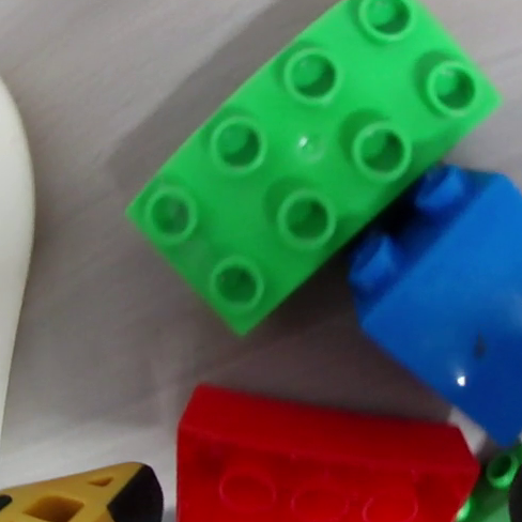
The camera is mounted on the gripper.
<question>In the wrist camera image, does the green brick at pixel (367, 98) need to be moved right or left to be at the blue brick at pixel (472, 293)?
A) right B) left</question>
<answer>A) right</answer>
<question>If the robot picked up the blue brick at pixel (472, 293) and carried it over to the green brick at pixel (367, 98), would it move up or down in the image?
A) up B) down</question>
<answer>A) up</answer>
